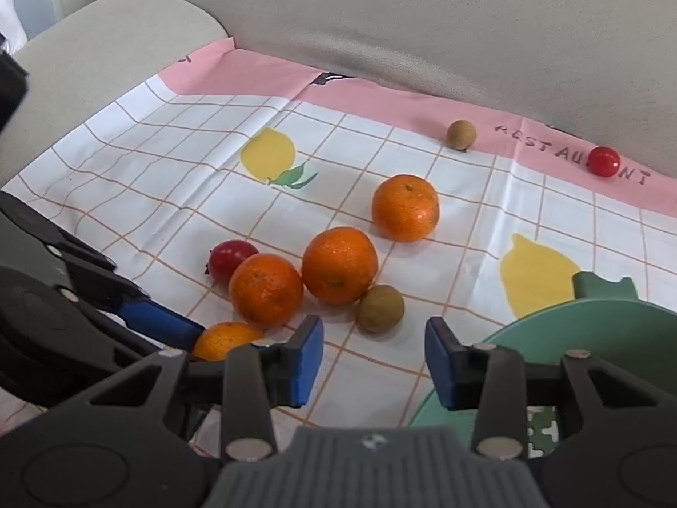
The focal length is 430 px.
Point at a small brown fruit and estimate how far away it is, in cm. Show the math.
Pixel: (380, 310)
Opposite edges: (361, 328), (398, 291)
Size in pixels = sqrt((398 - 361)^2 + (328 - 291)^2) = 52 px
Actual size ≈ 3.0 cm
Depth = focal length * actual size / size in pixels = 430 * 3.0 / 52 = 24.8 cm
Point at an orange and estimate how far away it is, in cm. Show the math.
Pixel: (341, 259)
Opposite edges: (339, 227), (339, 304)
Size in pixels = 304 - 227 = 77 px
Actual size ≈ 4.5 cm
Depth = focal length * actual size / size in pixels = 430 * 4.5 / 77 = 25.1 cm
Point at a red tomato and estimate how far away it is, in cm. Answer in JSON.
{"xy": [224, 259], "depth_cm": 25.8}
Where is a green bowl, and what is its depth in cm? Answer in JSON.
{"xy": [646, 339], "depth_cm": 17.6}
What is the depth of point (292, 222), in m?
0.308
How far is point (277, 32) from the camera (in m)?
0.518
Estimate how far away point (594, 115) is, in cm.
41.5
